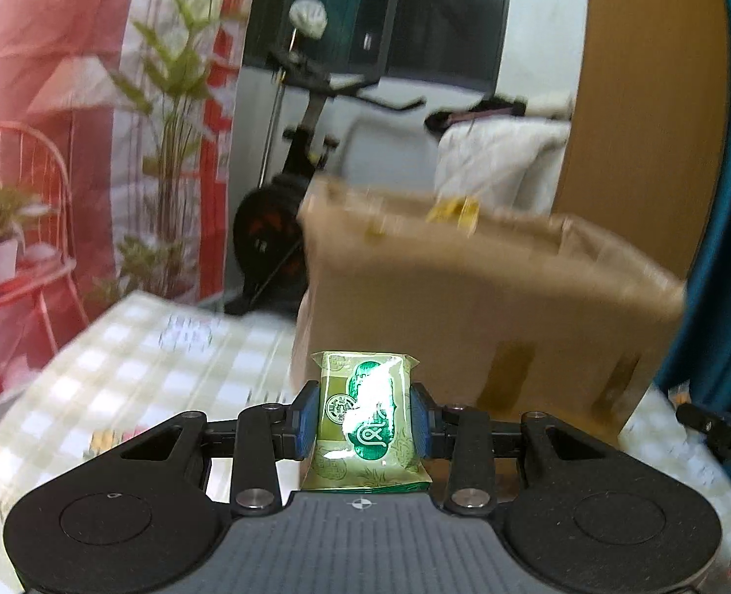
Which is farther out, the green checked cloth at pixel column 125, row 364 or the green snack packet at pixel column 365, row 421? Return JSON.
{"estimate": "green checked cloth"}

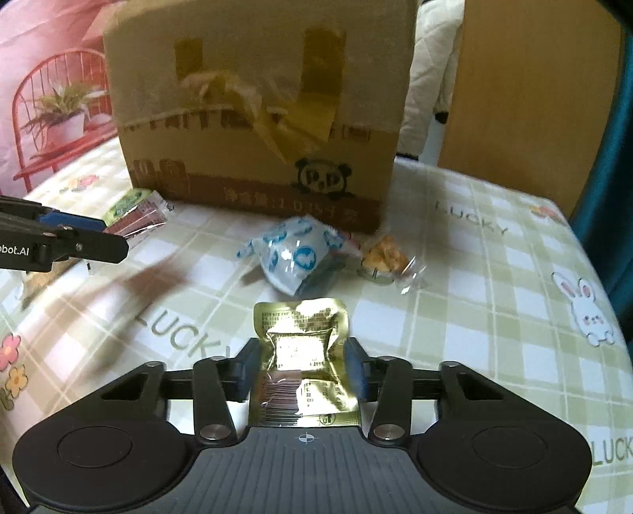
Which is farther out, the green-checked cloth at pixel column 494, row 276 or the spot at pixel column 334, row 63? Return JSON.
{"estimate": "green-checked cloth at pixel column 494, row 276"}

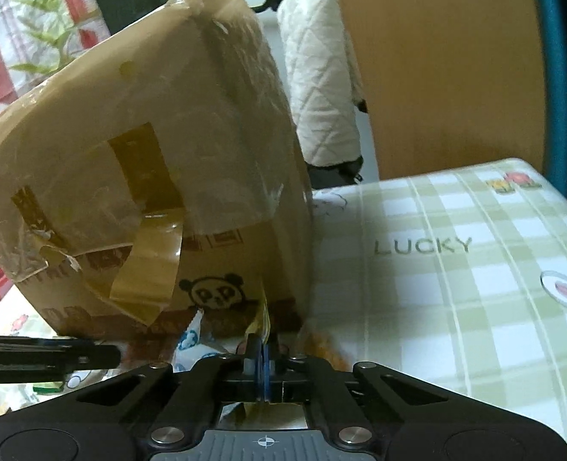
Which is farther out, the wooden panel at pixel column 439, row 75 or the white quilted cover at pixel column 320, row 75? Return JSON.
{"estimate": "white quilted cover"}

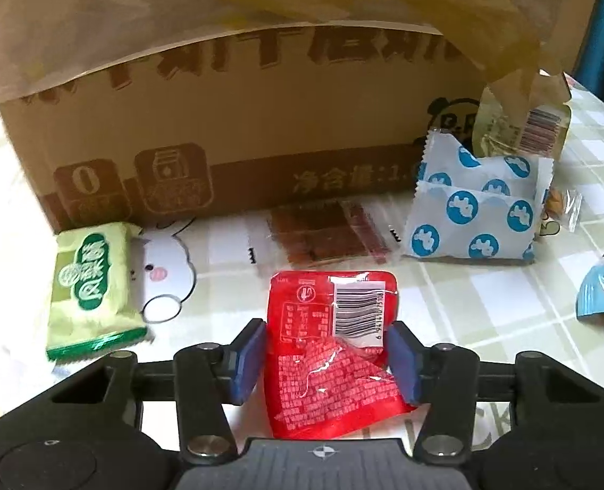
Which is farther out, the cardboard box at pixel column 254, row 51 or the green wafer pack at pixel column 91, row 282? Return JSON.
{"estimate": "green wafer pack"}

